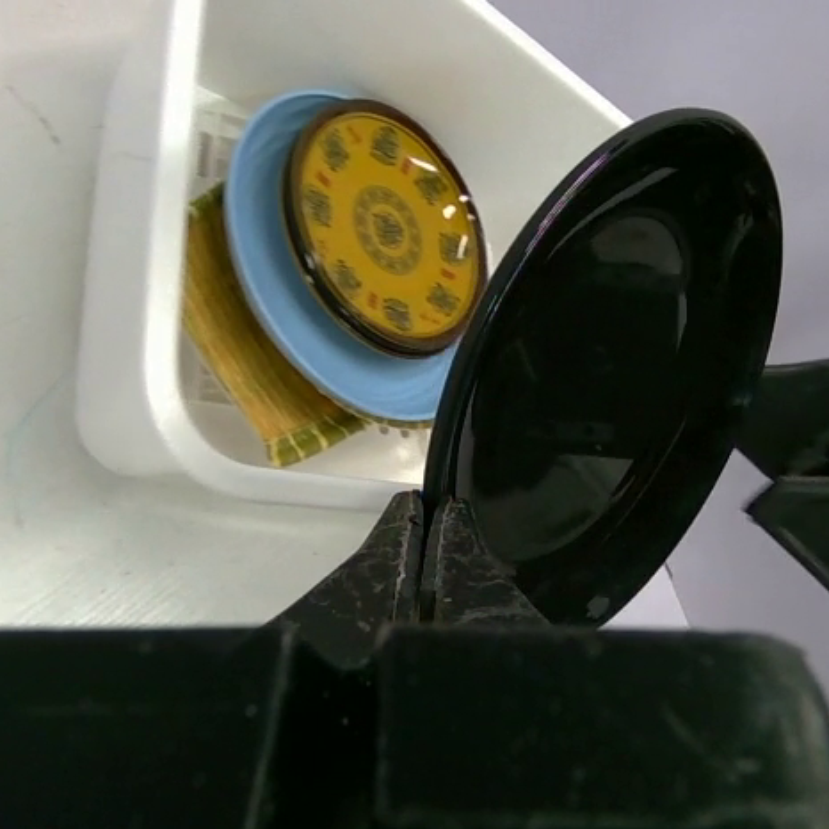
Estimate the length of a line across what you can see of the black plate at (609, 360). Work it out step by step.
Real span ≈ 12.6 cm
Edge pixels: (513, 567), (730, 119)
Apparent span = √((730 − 513)² + (567 − 119)²) = 498 px
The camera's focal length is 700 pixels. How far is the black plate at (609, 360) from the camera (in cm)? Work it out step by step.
Distance from the camera = focal length × real span ÷ apparent span = 700 × 12.6 ÷ 498 = 17.7 cm
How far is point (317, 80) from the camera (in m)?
0.404
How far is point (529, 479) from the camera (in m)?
0.189
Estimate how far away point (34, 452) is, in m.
0.339
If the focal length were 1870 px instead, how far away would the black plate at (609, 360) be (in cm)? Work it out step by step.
Distance from the camera = focal length × real span ÷ apparent span = 1870 × 12.6 ÷ 498 = 47.3 cm
